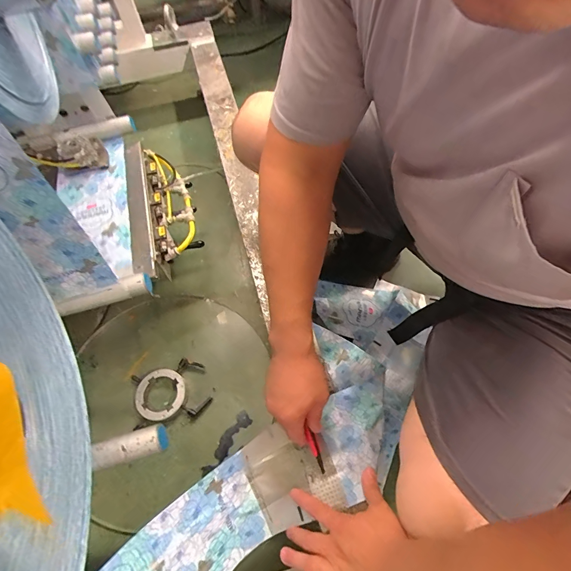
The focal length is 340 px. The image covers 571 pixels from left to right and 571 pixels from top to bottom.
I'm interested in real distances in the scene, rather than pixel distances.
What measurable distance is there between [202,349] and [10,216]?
0.46 metres

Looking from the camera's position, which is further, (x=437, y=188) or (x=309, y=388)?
(x=309, y=388)

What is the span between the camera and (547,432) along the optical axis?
370 mm

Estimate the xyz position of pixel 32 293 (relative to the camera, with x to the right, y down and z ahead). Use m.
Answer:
(-0.265, 0.008, 0.352)

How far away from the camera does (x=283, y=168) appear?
0.39 m

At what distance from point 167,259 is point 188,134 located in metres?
0.63

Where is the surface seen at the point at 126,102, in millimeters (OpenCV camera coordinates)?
(-568, -653, 1200)

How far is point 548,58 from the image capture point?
16.2cm

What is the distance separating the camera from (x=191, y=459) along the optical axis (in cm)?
68.3

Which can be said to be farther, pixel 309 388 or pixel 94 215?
pixel 94 215

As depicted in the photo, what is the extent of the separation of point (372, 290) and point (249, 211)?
0.36 m

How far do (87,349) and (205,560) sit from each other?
564 mm

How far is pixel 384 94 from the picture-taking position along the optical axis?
0.28 metres

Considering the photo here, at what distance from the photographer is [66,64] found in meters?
0.68

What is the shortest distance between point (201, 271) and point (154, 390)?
0.31 meters

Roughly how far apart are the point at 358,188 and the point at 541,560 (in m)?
0.49

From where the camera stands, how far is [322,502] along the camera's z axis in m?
0.48

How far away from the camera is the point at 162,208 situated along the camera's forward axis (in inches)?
30.13

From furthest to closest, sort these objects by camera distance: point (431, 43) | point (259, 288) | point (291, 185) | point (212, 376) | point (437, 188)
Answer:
point (212, 376), point (259, 288), point (291, 185), point (437, 188), point (431, 43)

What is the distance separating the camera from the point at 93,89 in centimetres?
76.6

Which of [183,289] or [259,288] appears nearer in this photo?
[259,288]

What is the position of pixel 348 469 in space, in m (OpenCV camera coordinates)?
(0.095, 0.275, 0.503)

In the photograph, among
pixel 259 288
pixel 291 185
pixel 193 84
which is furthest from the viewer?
pixel 193 84
